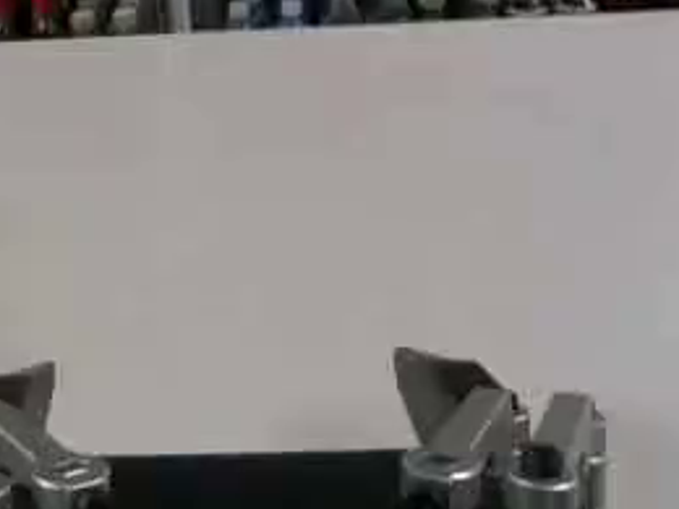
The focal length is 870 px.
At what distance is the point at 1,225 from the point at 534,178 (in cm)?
26.6

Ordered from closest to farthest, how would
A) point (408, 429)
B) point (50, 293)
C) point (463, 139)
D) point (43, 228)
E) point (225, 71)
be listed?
point (408, 429) < point (50, 293) < point (43, 228) < point (463, 139) < point (225, 71)

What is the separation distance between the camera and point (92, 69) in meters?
0.575

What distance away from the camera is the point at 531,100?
1.701 feet

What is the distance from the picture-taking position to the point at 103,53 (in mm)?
602

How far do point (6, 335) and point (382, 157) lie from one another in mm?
217

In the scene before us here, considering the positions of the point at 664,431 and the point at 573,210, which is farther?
the point at 573,210

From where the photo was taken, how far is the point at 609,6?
53.62 inches

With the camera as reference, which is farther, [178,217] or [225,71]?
[225,71]

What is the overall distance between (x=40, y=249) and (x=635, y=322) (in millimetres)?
257

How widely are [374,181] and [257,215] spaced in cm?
6.5

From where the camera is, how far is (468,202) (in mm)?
428

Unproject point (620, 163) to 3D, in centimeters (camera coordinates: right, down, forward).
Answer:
(13.9, -4.7, 45.8)

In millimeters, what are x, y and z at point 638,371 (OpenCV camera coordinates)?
(105, 41, 330)

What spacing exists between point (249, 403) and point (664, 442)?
13.7cm

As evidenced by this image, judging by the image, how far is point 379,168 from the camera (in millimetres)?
456

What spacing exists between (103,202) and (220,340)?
12.9 cm

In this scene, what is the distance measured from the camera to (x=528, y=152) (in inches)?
18.39

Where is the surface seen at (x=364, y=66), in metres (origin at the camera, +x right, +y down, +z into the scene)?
(0.015, -0.123, 0.567)

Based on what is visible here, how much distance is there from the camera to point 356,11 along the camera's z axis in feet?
4.392

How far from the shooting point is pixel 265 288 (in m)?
0.370

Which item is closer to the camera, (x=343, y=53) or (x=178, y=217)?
(x=178, y=217)

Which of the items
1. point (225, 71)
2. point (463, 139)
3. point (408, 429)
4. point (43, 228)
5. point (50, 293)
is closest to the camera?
point (408, 429)
